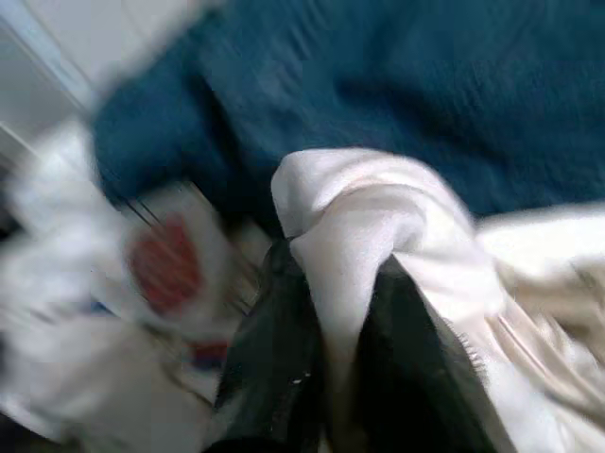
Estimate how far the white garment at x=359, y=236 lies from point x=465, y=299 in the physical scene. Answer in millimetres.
53 millimetres or so.
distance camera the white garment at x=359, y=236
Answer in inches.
That's 2.6 inches.
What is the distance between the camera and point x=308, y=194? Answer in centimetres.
Approximately 8.8 centimetres.
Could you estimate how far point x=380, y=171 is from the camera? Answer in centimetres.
I'd say 9.4 centimetres.
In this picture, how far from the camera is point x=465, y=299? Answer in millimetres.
It's roughly 102 millimetres from the lens.
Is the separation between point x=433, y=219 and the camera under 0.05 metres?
No
